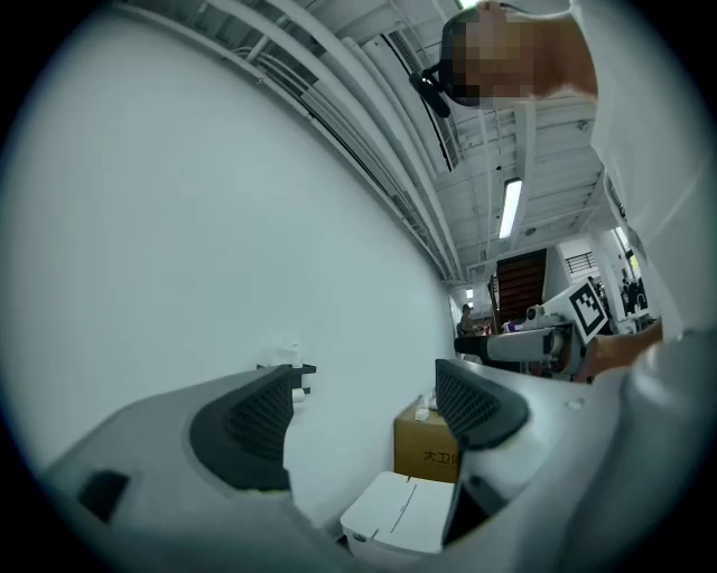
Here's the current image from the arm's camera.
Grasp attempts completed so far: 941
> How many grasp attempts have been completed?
941 grasp attempts
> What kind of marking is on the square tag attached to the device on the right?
A black-and-white, blocky fiducial-style pattern
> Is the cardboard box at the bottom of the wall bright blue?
No, the cardboard box is brown.
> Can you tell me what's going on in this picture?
A fisheye view past two dark textured gripper fingers shows a pale wall, boxes below, a person with a blurred face at the upper right, and another device with a square tag in a room with exposed ceiling pipes.
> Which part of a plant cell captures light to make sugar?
The chloroplast
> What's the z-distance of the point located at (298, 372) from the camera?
approximately 48.2 centimeters
